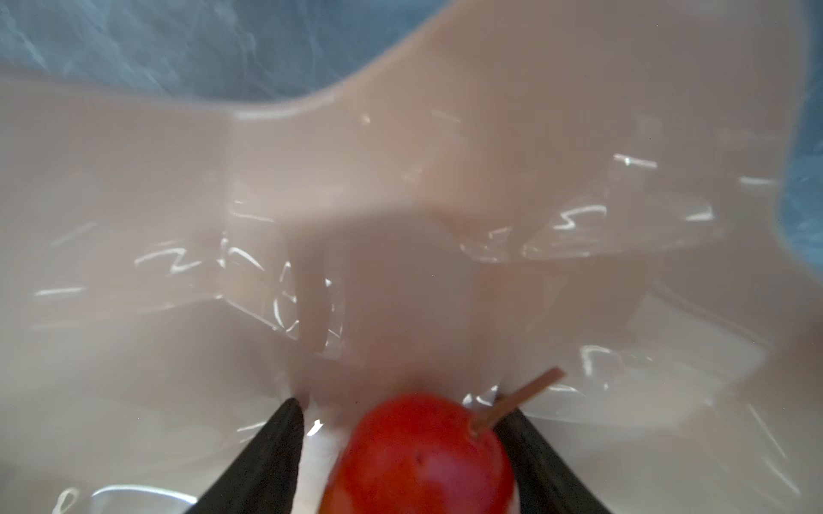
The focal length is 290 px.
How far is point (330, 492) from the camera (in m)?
0.078
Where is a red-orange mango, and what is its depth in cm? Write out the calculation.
Position in the image: (423, 458)
Edges: (341, 453), (506, 453)
Size in the image = 506 - 341 = 165 px
Physical size ≈ 4.6 cm
Distance = focal length * physical size / size in the image = 290 * 4.6 / 165 = 8.1 cm
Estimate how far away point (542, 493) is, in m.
0.065
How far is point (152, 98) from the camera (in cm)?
9.4
